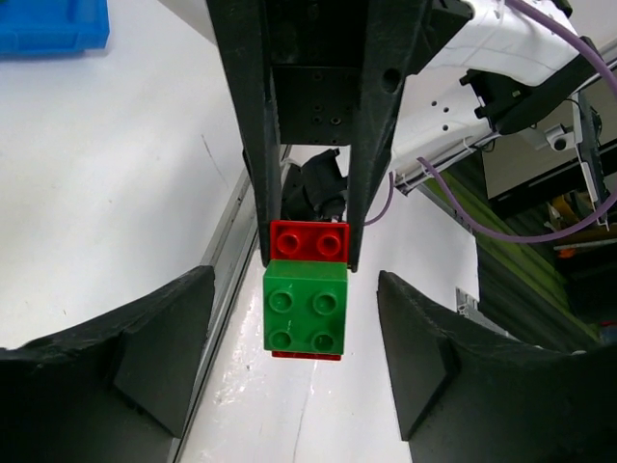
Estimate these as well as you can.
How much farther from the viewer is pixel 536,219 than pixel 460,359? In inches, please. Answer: 158.2 inches
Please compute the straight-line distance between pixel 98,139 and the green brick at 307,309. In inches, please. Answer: 18.8 inches
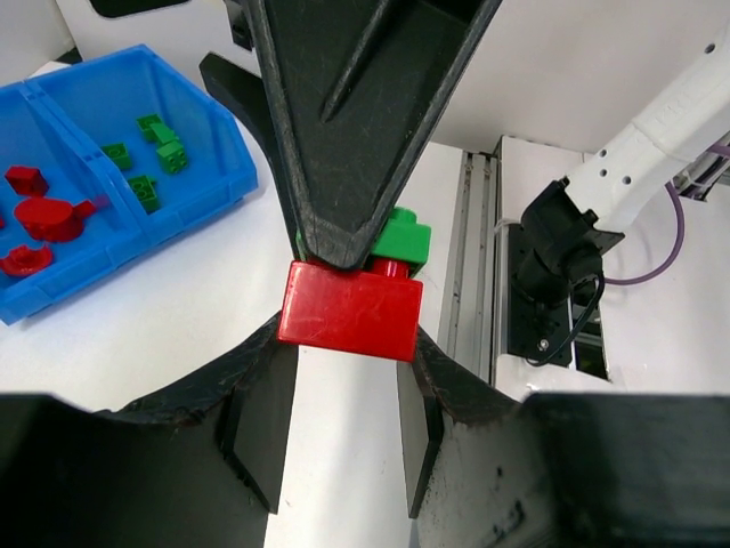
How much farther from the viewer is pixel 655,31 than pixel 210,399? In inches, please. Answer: 18.9 inches
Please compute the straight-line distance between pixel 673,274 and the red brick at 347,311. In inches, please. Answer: 25.4 inches
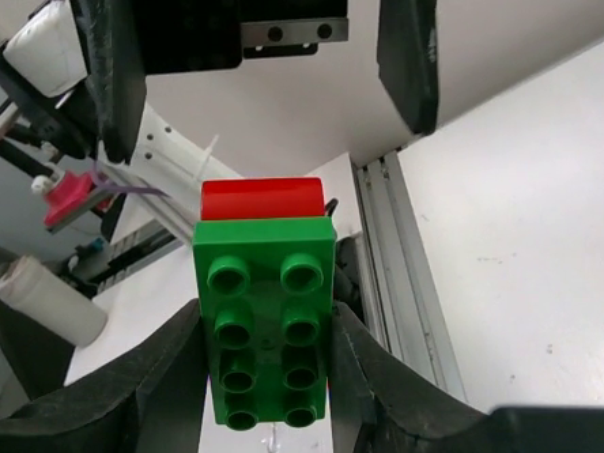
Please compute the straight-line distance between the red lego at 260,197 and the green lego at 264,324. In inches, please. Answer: 1.2 inches
